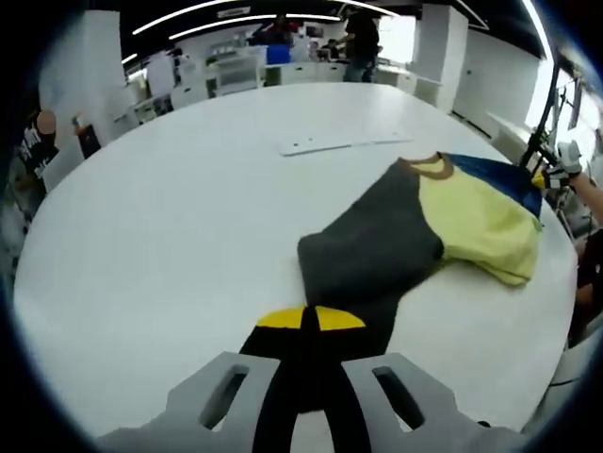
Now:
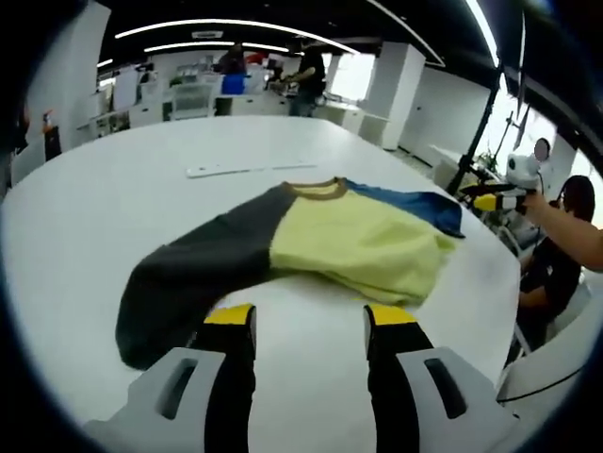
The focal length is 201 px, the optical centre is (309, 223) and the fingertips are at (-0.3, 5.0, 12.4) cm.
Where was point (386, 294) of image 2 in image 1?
[512, 278]
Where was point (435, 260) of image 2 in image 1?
[536, 243]
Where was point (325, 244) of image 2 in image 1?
[463, 231]
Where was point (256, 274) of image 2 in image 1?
[431, 265]
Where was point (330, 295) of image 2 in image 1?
[478, 282]
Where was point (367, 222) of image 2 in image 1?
[481, 204]
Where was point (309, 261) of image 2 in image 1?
[467, 251]
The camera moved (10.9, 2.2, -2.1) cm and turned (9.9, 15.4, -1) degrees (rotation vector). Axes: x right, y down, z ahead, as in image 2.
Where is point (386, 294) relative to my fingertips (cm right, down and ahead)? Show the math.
Match in image 1: (512, 278)
Lens distortion: too large to triangulate
Estimated depth ≈ 20.0 cm
Right of the camera ≈ 8.6 cm
Down from the camera ≈ 7.8 cm
Offset = (right, down, depth) - fingertips = (8.6, 7.8, 20.0) - (-0.3, 5.0, 12.4) = (8.9, 2.8, 7.6) cm
Between the fingers? no
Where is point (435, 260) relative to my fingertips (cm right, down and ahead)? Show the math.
Match in image 1: (536, 243)
Lens distortion: too large to triangulate
Estimated depth ≈ 23.1 cm
Right of the camera ≈ 17.2 cm
Down from the camera ≈ 5.0 cm
Offset = (right, down, depth) - fingertips = (17.2, 5.0, 23.1) - (-0.3, 5.0, 12.4) = (17.5, 0.0, 10.7) cm
Between the fingers? no
